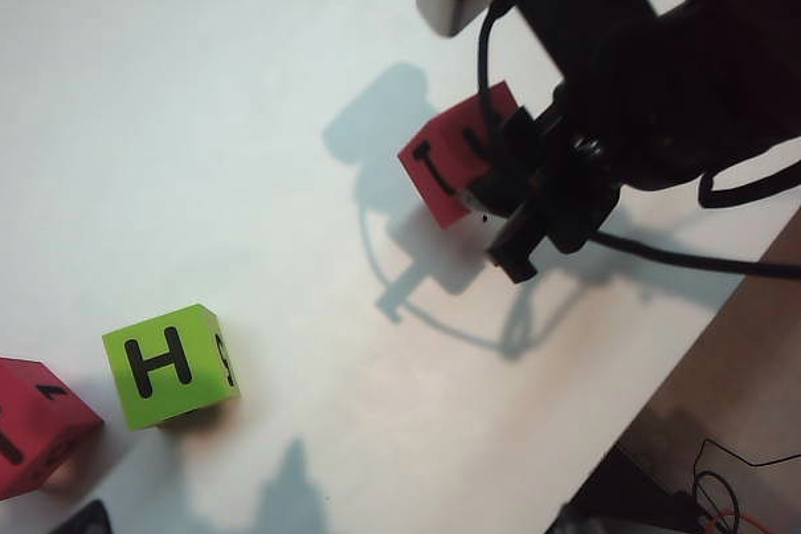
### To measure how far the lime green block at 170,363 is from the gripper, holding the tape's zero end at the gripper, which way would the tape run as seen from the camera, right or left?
left

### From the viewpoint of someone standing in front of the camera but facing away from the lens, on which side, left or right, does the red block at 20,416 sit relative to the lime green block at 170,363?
left

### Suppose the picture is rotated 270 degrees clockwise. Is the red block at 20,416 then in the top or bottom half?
bottom

